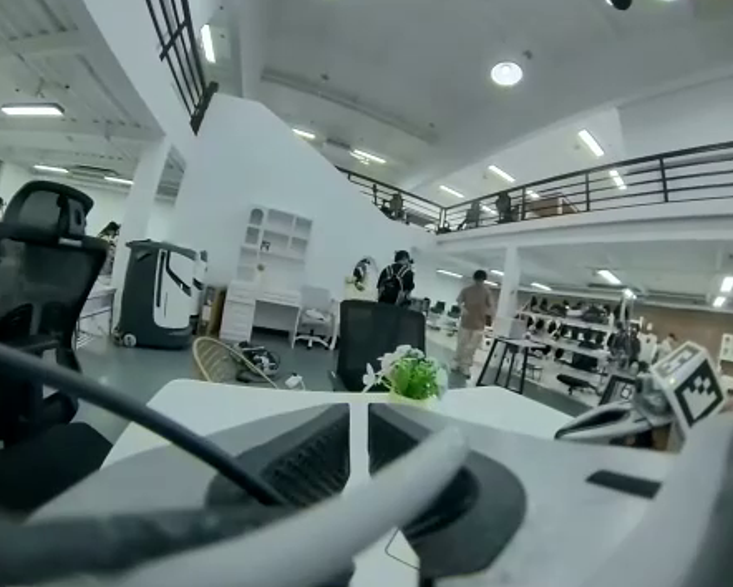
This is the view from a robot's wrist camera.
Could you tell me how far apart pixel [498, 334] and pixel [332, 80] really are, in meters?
6.443 meters
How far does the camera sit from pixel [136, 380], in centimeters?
144.6 centimeters
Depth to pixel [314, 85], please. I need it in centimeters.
499.2 centimeters
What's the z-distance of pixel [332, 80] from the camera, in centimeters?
477.9 centimeters
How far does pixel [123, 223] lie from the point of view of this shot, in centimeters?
205.9 centimeters
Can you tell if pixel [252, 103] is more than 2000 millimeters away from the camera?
yes
